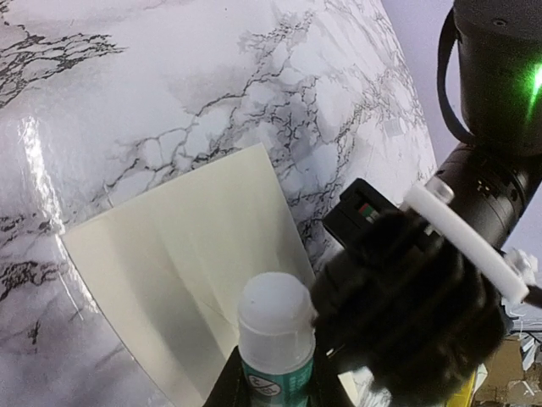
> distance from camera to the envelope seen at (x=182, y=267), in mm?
110
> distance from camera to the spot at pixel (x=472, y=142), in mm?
120
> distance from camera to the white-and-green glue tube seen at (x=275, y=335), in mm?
54
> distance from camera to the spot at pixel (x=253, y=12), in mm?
160
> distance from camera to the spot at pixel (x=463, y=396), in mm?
540
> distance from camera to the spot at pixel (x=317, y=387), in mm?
66
